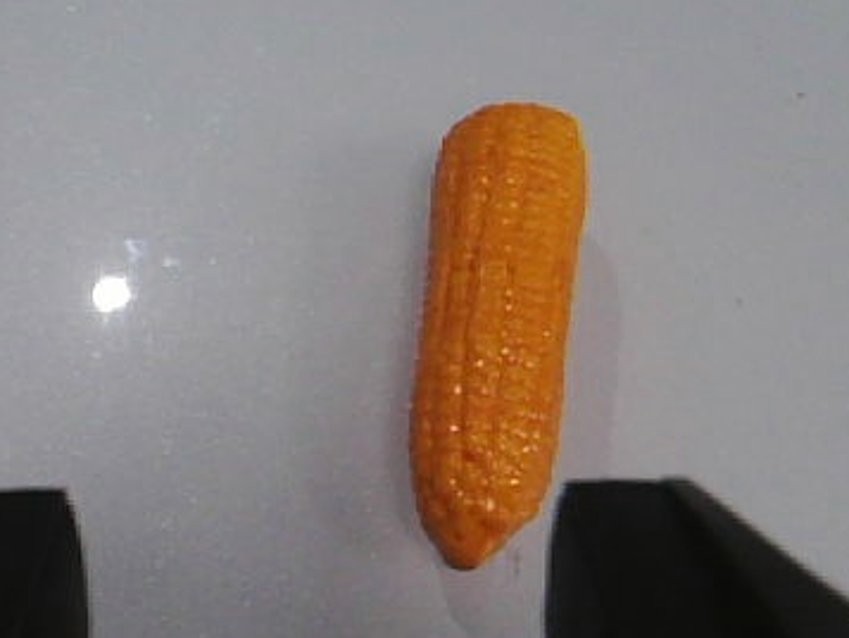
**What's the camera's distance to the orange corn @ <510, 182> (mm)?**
About 326mm

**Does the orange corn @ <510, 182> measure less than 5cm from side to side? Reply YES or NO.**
YES

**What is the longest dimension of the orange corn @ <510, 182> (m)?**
About 0.131m

